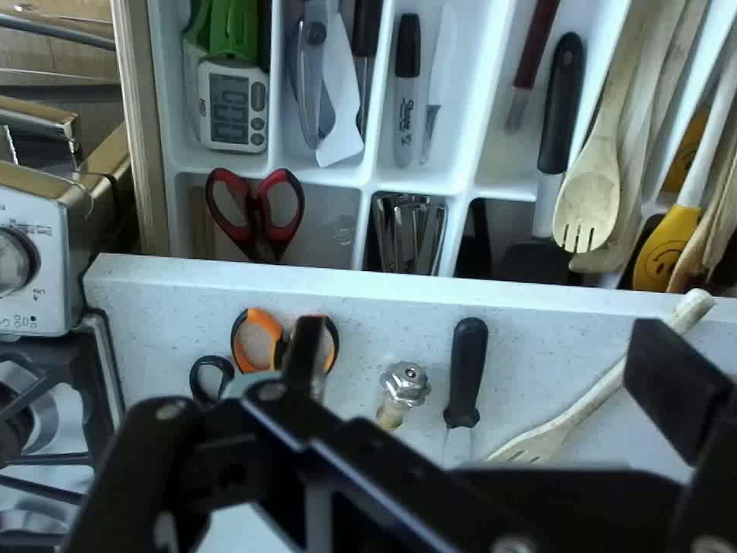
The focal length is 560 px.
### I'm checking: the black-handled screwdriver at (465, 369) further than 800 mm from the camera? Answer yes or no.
no

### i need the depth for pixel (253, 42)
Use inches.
around 19.1 in

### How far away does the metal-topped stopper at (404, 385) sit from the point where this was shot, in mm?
around 481 mm

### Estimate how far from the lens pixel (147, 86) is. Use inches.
around 18.3 in

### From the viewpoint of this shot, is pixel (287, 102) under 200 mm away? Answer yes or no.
no

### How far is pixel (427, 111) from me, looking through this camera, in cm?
around 53.9 cm

